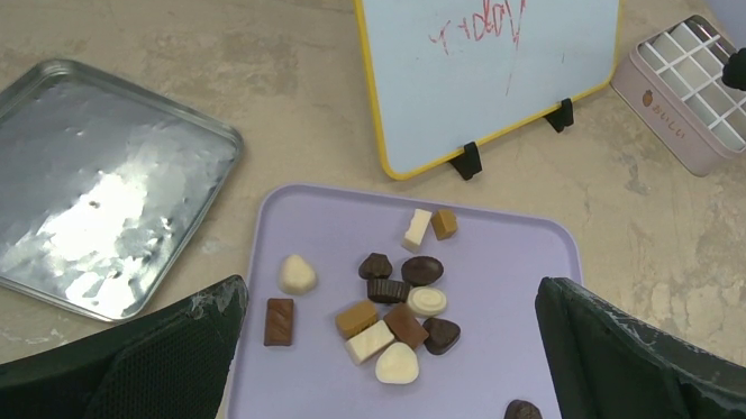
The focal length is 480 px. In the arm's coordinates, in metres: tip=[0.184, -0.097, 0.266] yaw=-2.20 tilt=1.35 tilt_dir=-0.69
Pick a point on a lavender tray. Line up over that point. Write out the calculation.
Lavender tray: at (312, 413)
Where the gripper would land: (320, 398)
Gap right in the picture ≈ -0.005 m
Gap up in the picture ≈ -0.011 m
Picture right, in the arm's axes = (cos(yaw), sin(yaw)) = (cos(-2.20), sin(-2.20)) = (-0.589, -0.808)
Picture up, in the arm's axes = (-sin(yaw), cos(yaw)) = (0.808, -0.589)
Move = gap right · picture right + gap up · picture up = -0.005 · (-0.589, -0.808) + (-0.011) · (0.808, -0.589) = (-0.006, 0.011) m
Target = tip + move = (0.184, -0.097) + (-0.006, 0.011) = (0.178, -0.086) m
Length of the move = √((-0.006)² + 0.011²) = 0.013 m
Lined up to begin with (within 0.02 m)? 0.013 < 0.02, so yes
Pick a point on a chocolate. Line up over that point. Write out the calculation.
Chocolate: at (421, 271)
Where the gripper would land: (320, 398)
Gap right in the picture ≈ 0.073 m
Gap up in the picture ≈ 0.102 m
Picture right, in the arm's axes = (cos(yaw), sin(yaw)) = (cos(-2.20), sin(-2.20)) = (-0.589, -0.808)
Picture up, in the arm's axes = (-sin(yaw), cos(yaw)) = (0.808, -0.589)
Move = gap right · picture right + gap up · picture up = 0.073 · (-0.589, -0.808) + 0.102 · (0.808, -0.589) = (0.039, -0.119) m
Target = tip + move = (0.184, -0.097) + (0.039, -0.119) = (0.223, -0.216) m
Length of the move = √(0.039² + (-0.119)²) = 0.125 m
Lined up to begin with (within 0.02 m)? 0.125 ≥ 0.02, so no
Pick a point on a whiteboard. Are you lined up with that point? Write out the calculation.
Whiteboard: at (488, 5)
Where the gripper would land: (320, 398)
Gap right in the picture ≈ 0.101 m
Gap up in the picture ≈ 0.317 m
Picture right, in the arm's axes = (cos(yaw), sin(yaw)) = (cos(-2.20), sin(-2.20)) = (-0.589, -0.808)
Picture up, in the arm's axes = (-sin(yaw), cos(yaw)) = (0.808, -0.589)
Move = gap right · picture right + gap up · picture up = 0.101 · (-0.589, -0.808) + 0.317 · (0.808, -0.589) = (0.197, -0.268) m
Target = tip + move = (0.184, -0.097) + (0.197, -0.268) = (0.381, -0.365) m
Length of the move = √(0.197² + (-0.268)²) = 0.333 m
Lined up (within 0.02 m)? 0.333 ≥ 0.02, so no
